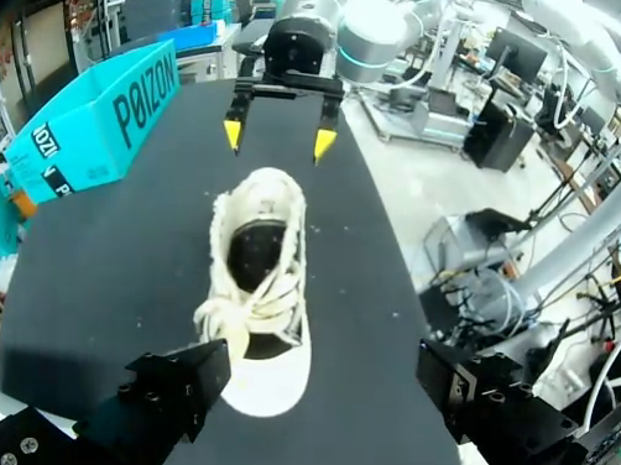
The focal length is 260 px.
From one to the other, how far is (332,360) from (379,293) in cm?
9.6

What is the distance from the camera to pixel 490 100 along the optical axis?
62.48 inches

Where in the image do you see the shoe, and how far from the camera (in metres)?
[260,308], 0.184 metres

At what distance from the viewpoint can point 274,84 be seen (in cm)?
28.4

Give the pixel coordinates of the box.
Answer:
(105, 124)

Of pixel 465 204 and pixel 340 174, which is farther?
pixel 465 204

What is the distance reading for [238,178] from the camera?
0.370 meters

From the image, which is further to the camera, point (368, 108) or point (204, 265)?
point (368, 108)

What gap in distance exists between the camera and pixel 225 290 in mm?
184

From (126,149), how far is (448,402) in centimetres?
51.9

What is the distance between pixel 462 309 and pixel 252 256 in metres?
1.031

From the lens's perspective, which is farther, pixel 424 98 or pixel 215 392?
pixel 424 98

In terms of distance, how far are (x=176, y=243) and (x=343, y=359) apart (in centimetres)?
23.6

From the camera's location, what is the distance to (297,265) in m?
0.210

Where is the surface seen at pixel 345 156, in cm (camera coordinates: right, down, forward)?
(6.0, -13.1, 43.5)

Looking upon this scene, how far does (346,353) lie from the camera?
0.242 metres

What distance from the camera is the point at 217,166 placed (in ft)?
1.256

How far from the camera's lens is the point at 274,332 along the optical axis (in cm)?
18.9

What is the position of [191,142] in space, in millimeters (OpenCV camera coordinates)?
(-214, -164, 417)
